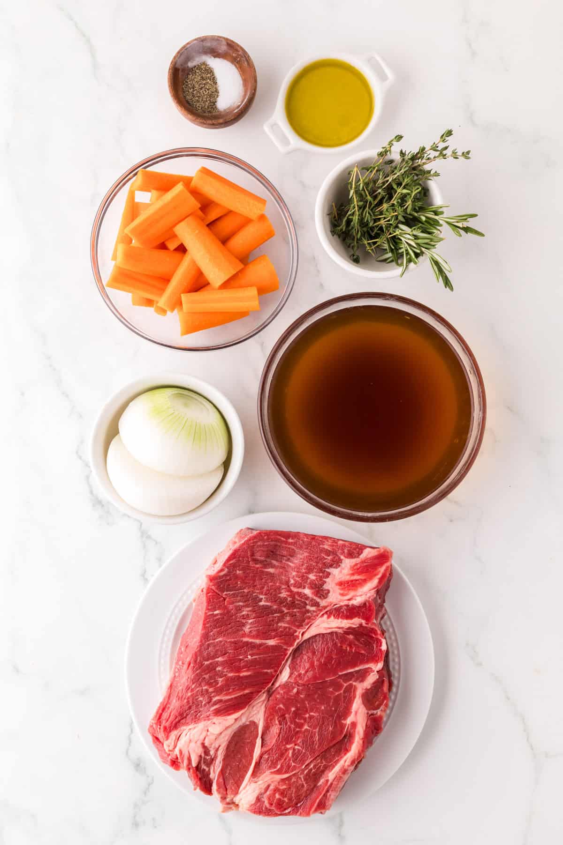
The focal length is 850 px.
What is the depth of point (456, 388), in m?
0.687
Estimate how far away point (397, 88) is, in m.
0.736
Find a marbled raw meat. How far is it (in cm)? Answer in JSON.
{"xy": [280, 673], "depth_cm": 67.6}
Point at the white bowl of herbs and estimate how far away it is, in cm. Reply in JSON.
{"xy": [389, 212], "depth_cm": 65.8}
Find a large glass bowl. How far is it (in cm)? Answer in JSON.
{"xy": [462, 359], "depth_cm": 68.7}
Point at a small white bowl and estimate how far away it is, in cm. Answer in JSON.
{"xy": [110, 432], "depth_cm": 70.7}
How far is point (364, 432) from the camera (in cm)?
68.2
